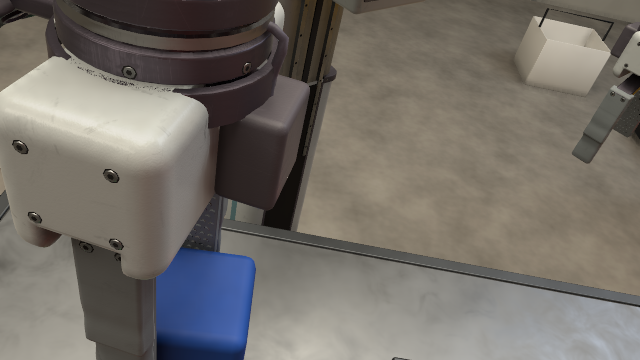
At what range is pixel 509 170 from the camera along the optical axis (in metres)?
2.683

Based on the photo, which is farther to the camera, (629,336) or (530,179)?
(530,179)

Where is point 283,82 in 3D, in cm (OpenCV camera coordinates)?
(-1.2, -3.3, 18.0)

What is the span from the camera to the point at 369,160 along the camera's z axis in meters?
2.525

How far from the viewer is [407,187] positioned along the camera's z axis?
7.958ft

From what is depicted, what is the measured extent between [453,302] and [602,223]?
1983mm

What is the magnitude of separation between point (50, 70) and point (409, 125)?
2.748m

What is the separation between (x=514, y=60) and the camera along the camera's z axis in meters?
3.686

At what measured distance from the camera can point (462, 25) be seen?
4.017m

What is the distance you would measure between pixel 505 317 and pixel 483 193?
5.665ft

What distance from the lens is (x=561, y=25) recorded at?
3540 millimetres

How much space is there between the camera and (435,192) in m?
2.437

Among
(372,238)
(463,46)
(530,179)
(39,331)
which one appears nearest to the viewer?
(39,331)

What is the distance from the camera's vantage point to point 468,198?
8.036ft

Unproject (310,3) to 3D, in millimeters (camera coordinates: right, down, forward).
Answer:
(-18, -330, 1011)

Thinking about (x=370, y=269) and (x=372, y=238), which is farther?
(x=372, y=238)

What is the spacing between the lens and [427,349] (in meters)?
0.771

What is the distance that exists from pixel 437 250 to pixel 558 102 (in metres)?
1.745

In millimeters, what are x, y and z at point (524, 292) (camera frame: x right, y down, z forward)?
(338, 186, 892)

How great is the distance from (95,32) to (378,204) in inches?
86.15

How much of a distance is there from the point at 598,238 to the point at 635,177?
0.679 meters

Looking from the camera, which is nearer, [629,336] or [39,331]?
[39,331]

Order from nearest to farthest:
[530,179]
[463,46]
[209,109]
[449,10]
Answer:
[209,109]
[530,179]
[463,46]
[449,10]
